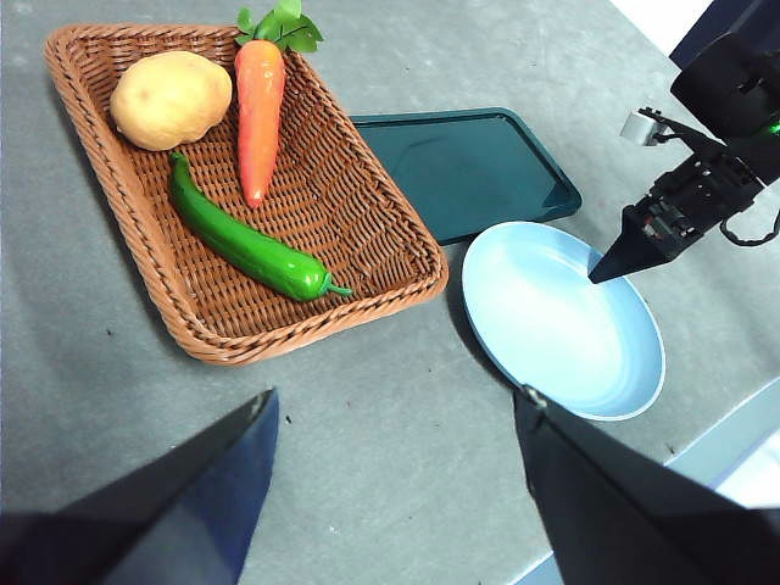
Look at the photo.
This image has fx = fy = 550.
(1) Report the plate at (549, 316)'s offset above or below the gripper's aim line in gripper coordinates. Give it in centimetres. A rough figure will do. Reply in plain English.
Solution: In the tool frame, the vertical correction needed to align with the plate at (549, 316) is 12 cm down.
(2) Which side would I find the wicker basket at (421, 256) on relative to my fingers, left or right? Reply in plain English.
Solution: Right!
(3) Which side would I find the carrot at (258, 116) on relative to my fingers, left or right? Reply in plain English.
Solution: Left!
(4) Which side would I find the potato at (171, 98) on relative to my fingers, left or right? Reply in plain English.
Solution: Left!
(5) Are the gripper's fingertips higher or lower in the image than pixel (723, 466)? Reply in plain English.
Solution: The gripper's fingertips are higher in the image.
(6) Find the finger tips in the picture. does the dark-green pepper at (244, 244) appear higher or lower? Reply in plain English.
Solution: The dark-green pepper at (244, 244) is higher in the picture.
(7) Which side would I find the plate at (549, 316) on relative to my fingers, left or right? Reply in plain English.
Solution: Right!
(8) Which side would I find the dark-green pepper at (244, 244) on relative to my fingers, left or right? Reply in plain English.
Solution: Left!
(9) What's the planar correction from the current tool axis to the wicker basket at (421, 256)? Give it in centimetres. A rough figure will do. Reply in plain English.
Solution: To line the gripper up with the wicker basket at (421, 256) in its own frame, it should move 2 cm right and 4 cm down.
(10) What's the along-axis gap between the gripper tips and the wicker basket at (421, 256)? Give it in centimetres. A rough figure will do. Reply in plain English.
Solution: It's 27 cm.
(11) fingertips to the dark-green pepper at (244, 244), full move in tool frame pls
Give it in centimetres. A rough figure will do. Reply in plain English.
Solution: It's 10 cm left, 3 cm down and 25 cm forward.
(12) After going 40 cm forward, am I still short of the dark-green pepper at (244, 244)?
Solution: No
